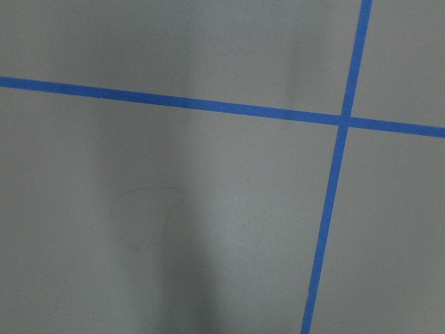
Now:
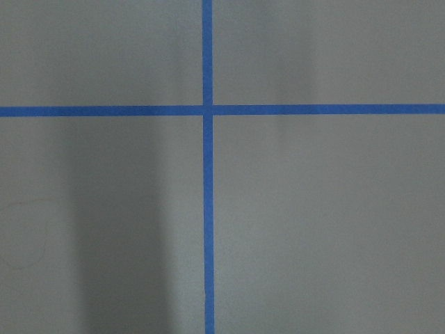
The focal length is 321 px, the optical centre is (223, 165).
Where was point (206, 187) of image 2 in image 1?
[327, 196]
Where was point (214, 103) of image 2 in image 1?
[352, 115]
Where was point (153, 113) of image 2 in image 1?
[290, 117]
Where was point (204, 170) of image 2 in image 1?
[329, 179]
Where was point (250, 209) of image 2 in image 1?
[366, 221]
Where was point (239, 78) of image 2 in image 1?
[382, 93]
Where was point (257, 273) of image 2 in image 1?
[360, 281]
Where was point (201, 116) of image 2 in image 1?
[336, 126]
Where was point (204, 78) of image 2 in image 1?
[347, 88]
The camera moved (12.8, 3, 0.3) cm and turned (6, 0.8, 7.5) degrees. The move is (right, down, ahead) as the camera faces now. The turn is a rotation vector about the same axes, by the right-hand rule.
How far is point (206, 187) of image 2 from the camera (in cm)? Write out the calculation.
Same point in image 1: (327, 196)
Lens distortion: small
With the camera's turn undone = (327, 196) rotated by (-6, -0.8, -7.5) degrees = (329, 216)
Shift in x = 329 − 206 = 123 px
Pixels from centre = 329 − 223 = 106 px
Depth = (focal length × move right − pixels from centre × move ahead) / shift = (321 × 12.8 − 106 × 0.3) / 123 = (4108.8 − 31.8) / 123 = 4077 / 123 = 33.1 cm
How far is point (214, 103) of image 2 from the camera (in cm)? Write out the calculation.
Same point in image 1: (352, 115)
Lens distortion: small
With the camera's turn undone = (352, 115) rotated by (-6, -0.8, -7.5) degrees = (340, 133)
Shift in x = 340 − 214 = 126 px
Pixels from centre = 340 − 223 = 117 px
Depth = (focal length × move right − pixels from centre × move ahead) / shift = (321 × 12.8 − 117 × 0.3) / 126 = (4108.8 − 35.1) / 126 = 4073.7 / 126 = 32.3 cm
